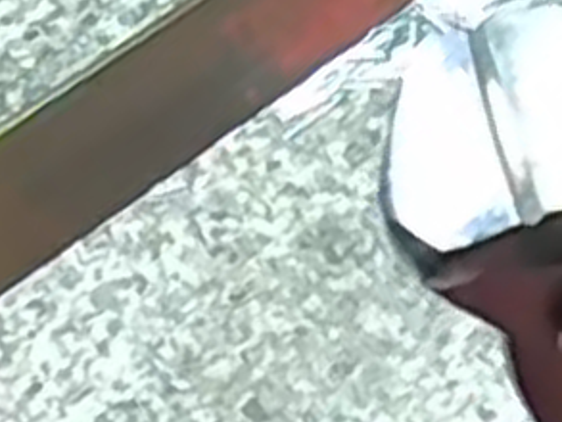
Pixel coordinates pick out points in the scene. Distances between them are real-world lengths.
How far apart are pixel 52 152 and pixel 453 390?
130 millimetres

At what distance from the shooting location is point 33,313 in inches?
15.06

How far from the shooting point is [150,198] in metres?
0.393

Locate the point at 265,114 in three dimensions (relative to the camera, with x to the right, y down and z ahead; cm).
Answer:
(-0.4, -2.8, 40.1)

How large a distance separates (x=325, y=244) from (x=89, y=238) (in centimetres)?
6.6

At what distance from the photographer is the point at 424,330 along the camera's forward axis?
0.352 meters

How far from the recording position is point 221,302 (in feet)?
1.216

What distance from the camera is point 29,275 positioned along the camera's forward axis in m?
0.390

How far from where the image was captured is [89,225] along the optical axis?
0.394 metres

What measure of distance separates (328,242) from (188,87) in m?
0.063

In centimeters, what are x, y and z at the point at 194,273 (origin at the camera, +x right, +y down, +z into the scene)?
(-2.2, 1.6, 37.7)

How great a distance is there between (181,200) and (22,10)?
3.81 inches

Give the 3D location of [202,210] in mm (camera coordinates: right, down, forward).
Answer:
(-21, 0, 388)

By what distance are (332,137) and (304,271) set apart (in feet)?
0.144

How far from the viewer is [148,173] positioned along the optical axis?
39.6 cm

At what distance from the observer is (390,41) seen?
1.329 ft

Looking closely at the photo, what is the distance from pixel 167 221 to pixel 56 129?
1.55 inches

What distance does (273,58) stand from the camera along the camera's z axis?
1.324 ft
